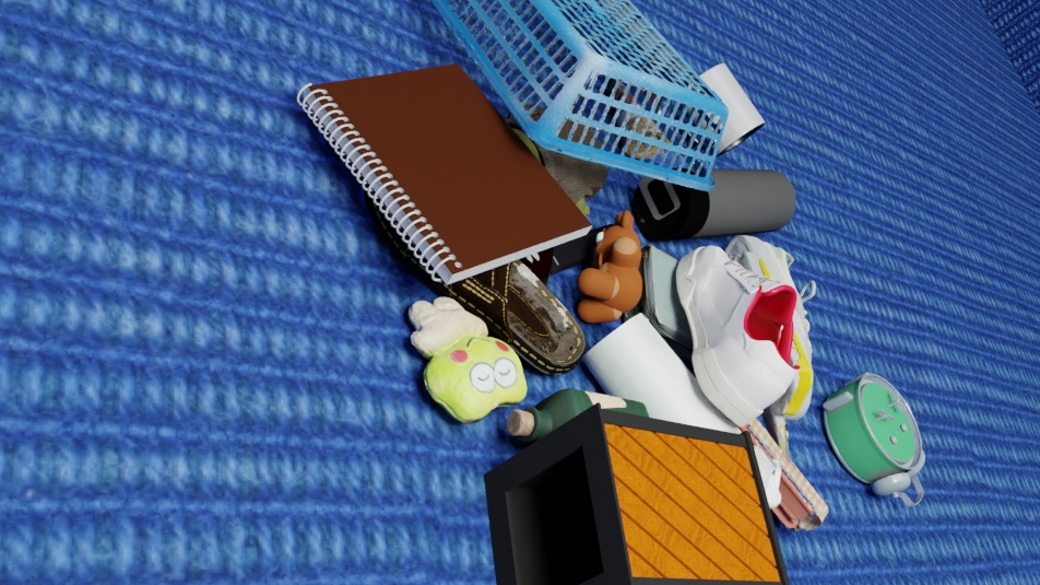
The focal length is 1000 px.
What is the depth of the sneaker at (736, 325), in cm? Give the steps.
Opposite edges: (710, 245), (745, 426)
Physical size across the line of sight ≈ 18.1 cm
Apparent size = √((745 - 710)² + (426 - 245)²) = 184 px
Depth = focal length × physical size / apparent size = 1000 × 18.1 / 184 = 98.4 cm
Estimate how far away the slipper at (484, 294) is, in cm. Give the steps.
Opposite edges: (367, 197), (574, 366)
Physical size across the line of sight ≈ 23.6 cm
Apparent size = √((574 - 367)² + (366 - 197)²) = 267 px
Depth = focal length × physical size / apparent size = 1000 × 23.6 / 267 = 88.4 cm
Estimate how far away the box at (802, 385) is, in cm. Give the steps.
Opposite edges: (740, 238), (788, 451)
Physical size across the line of sight ≈ 23.0 cm
Apparent size = √((788 - 740)² + (451 - 238)²) = 218 px
Depth = focal length × physical size / apparent size = 1000 × 23.0 / 218 = 105.5 cm
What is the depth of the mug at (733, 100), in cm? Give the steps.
Opposite edges: (701, 74), (744, 138)
Physical size across the line of sight ≈ 10.4 cm
Apparent size = √((744 - 701)² + (138 - 74)²) = 77 px
Depth = focal length × physical size / apparent size = 1000 × 10.4 / 77 = 135.1 cm
